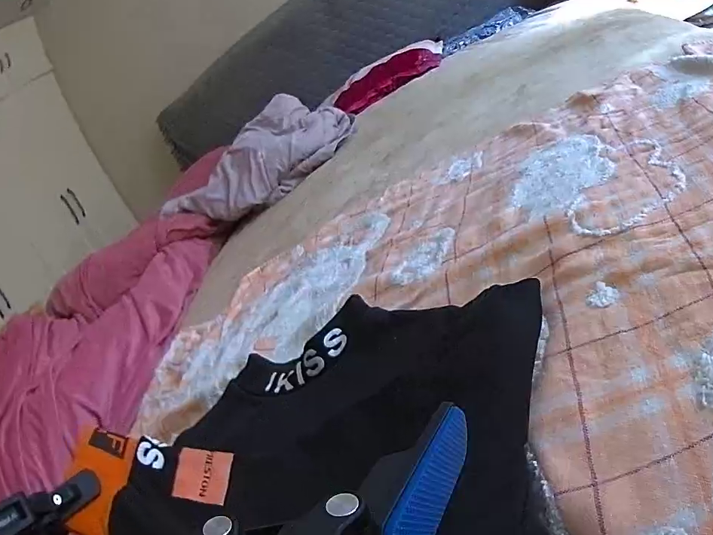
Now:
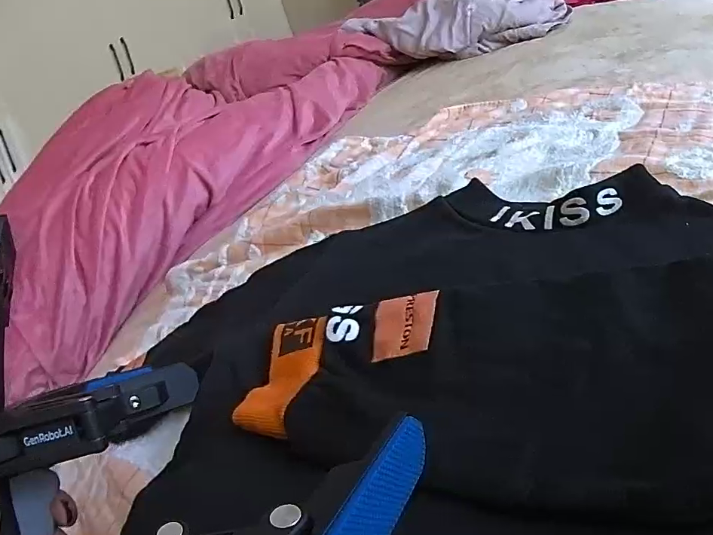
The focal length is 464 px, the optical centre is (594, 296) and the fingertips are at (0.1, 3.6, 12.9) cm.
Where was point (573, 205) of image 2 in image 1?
[310, 356]
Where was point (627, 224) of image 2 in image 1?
[354, 357]
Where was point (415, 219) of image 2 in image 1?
[222, 405]
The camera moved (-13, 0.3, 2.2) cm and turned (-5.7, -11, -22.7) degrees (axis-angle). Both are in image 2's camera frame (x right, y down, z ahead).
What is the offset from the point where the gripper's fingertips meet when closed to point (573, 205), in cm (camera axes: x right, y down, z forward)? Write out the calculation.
In image 1: (310, 356)
Lens distortion: too large to triangulate
Depth: about 30.4 cm
Right of the camera = (x - centre x) * depth / focal length = (573 - 594) * 30.4 / 464 = -1.4 cm
Down from the camera = (y - centre y) * depth / focal length = (205 - 296) * 30.4 / 464 = -6.0 cm
From the fingertips = (right, down, depth) - fingertips = (-1.4, -6.0, 30.4) - (0.1, 3.6, 12.9) = (-1.5, -9.6, 17.5) cm
Between the fingers? no
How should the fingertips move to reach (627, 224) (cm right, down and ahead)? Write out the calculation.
In image 1: (354, 357)
Lens distortion: too large to triangulate
Depth: about 29.3 cm
Right of the camera = (x - centre x) * depth / focal length = (627 - 594) * 29.3 / 464 = 2.1 cm
Down from the camera = (y - centre y) * depth / focal length = (224 - 296) * 29.3 / 464 = -4.5 cm
From the fingertips = (right, down, depth) - fingertips = (2.1, -4.5, 29.3) - (0.1, 3.6, 12.9) = (2.0, -8.1, 16.4) cm
Between the fingers? no
